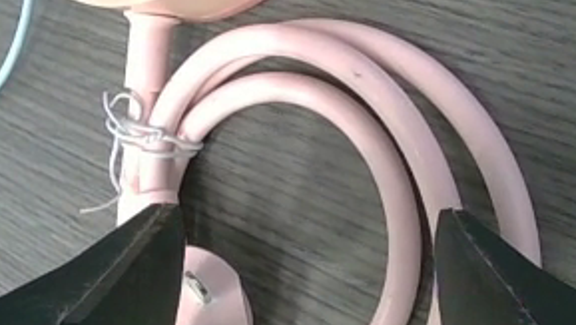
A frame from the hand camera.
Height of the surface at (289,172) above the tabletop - 0.0 inches
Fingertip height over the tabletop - 1.1 inches
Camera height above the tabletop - 5.9 inches
